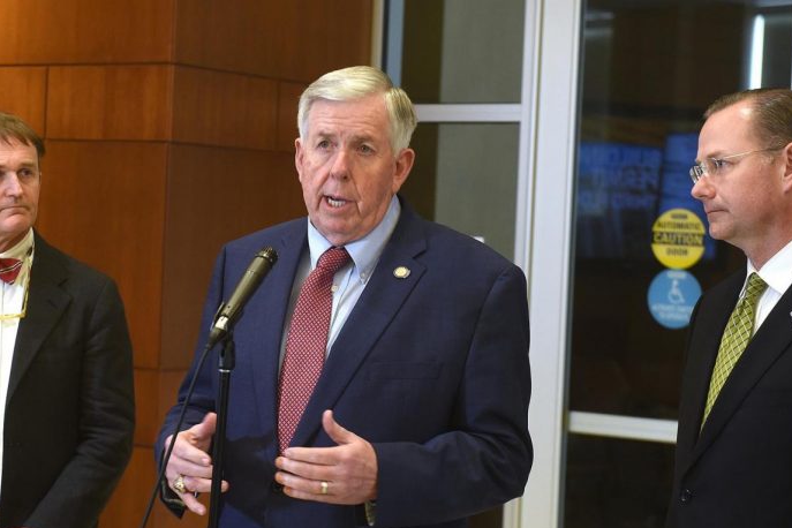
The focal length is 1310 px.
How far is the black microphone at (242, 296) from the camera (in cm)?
241.0
